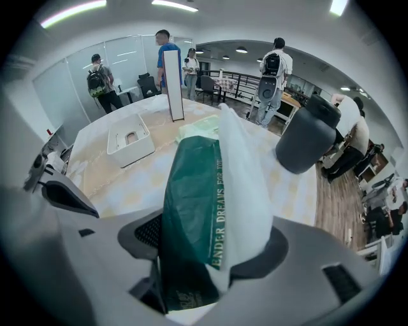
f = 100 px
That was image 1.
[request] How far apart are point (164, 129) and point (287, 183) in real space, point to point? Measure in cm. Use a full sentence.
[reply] The Euclidean distance from point (164, 129) to point (287, 183) measures 45 cm.
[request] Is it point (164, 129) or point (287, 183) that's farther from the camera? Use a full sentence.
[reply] In this photo, of point (164, 129) and point (287, 183), the more distant one is point (164, 129).
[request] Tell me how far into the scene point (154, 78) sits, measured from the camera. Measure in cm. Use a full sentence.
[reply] In this image, the depth of point (154, 78) is roughly 244 cm.
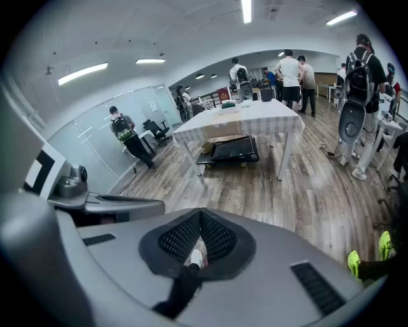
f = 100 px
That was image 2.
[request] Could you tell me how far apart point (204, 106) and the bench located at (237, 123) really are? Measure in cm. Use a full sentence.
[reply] The Euclidean distance from point (204, 106) to the bench located at (237, 123) measures 337 cm.
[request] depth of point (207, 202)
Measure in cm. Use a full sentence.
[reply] Point (207, 202) lies at roughly 110 cm from the camera.
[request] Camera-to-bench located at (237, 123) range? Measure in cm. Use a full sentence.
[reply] The distance from the camera to the bench located at (237, 123) is 74 cm.
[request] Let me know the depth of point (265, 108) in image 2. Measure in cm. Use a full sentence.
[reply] Looking through the camera, point (265, 108) in image 2 is about 77 cm away.
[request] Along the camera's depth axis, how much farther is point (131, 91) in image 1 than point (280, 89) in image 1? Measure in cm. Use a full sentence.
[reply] Measured from the camera, point (131, 91) in image 1 sits behind point (280, 89) in image 1 by 62 cm.
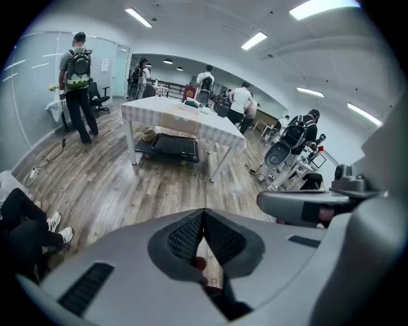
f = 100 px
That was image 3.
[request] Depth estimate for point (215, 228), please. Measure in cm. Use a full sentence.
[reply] Measured from the camera, point (215, 228) is 8 cm away.
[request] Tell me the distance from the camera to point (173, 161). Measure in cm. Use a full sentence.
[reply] The distance between the lens and point (173, 161) is 142 cm.
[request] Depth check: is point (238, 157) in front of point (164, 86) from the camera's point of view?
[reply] Yes.
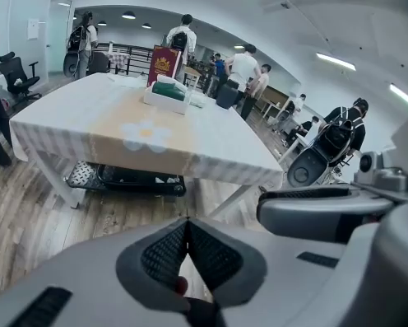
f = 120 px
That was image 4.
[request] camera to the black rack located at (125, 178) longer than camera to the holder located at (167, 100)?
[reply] Yes.
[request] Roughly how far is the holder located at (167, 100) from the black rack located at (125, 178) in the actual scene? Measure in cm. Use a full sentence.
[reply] The straight-line distance between the holder located at (167, 100) and the black rack located at (125, 178) is 64 cm.
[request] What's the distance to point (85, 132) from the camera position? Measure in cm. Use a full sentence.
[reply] In camera coordinates, point (85, 132) has a depth of 26 cm.
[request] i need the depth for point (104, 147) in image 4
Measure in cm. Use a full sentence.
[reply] From where the picture was taken, point (104, 147) in image 4 is about 31 cm away.
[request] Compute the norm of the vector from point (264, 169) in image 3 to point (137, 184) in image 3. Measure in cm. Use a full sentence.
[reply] The Euclidean distance from point (264, 169) in image 3 to point (137, 184) in image 3 measures 208 cm.
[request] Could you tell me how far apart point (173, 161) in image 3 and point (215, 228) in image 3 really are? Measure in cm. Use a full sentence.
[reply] The 3D distance between point (173, 161) in image 3 and point (215, 228) in image 3 comes to 142 cm.
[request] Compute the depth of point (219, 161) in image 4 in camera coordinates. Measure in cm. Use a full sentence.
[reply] Along the camera's viewing axis, point (219, 161) in image 4 is 44 cm out.
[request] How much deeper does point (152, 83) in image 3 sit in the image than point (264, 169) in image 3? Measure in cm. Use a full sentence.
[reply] Relative to point (264, 169) in image 3, point (152, 83) in image 3 is further back by 127 cm.
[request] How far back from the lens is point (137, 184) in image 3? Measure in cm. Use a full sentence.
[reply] In camera coordinates, point (137, 184) in image 3 has a depth of 96 cm.
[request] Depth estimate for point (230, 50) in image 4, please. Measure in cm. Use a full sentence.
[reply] The camera is separated from point (230, 50) in image 4 by 362 cm.
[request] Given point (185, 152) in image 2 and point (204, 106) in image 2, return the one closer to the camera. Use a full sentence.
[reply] The nearer to the camera, of point (185, 152) in image 2 and point (204, 106) in image 2, is point (185, 152) in image 2.
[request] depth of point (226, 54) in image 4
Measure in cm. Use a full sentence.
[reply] The distance between the lens and point (226, 54) in image 4 is 373 cm.
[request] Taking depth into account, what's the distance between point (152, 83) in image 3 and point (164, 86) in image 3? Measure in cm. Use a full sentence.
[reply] The direct distance between point (152, 83) in image 3 and point (164, 86) in image 3 works out to 61 cm.
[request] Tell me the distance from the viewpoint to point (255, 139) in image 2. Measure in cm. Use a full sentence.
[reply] From where the picture was taken, point (255, 139) in image 2 is about 175 cm away.
